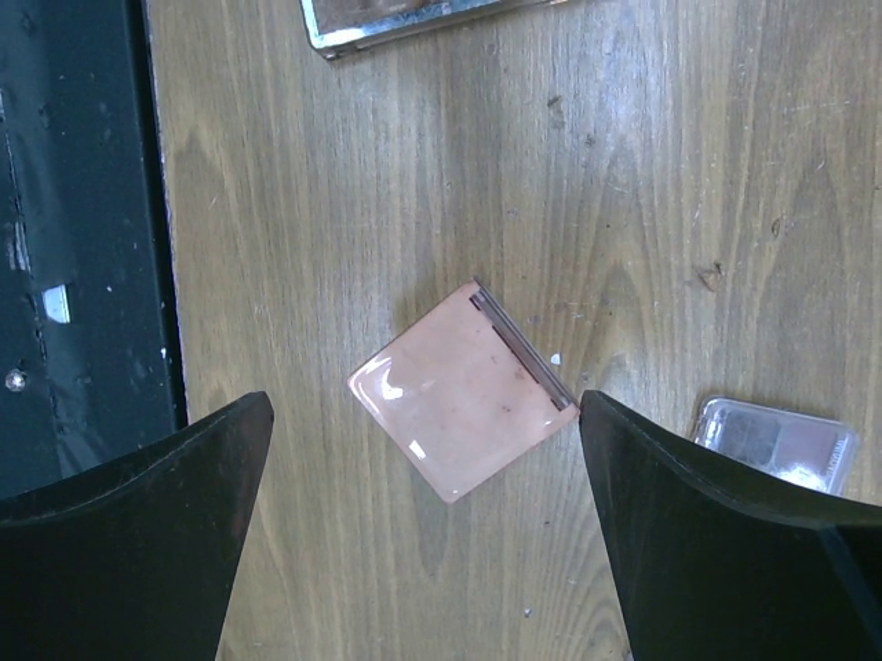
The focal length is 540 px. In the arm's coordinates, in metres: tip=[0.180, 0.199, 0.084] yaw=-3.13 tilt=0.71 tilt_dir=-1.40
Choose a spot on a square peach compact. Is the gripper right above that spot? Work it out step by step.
Square peach compact: at (460, 391)
Spot straight below the gripper: (450, 357)
Offset right in the picture ≈ 0.004 m
Offset up in the picture ≈ -0.014 m
Picture right, in the arm's axes = (cos(yaw), sin(yaw)) = (cos(-3.13), sin(-3.13)) = (-1.000, -0.012)
Picture up, in the arm's axes = (-sin(yaw), cos(yaw)) = (0.012, -1.000)
Move = offset right × picture right + offset up × picture up = 0.004 × (-1.000, -0.012) + (-0.014) × (0.012, -1.000) = (-0.004, 0.014) m
New position = tip + move = (0.180, 0.199) + (-0.004, 0.014) = (0.176, 0.213) m
Distance to move = √((-0.004)² + 0.014²) = 0.015 m
Lined up (within 0.02 m)? 0.015 < 0.02, so yes
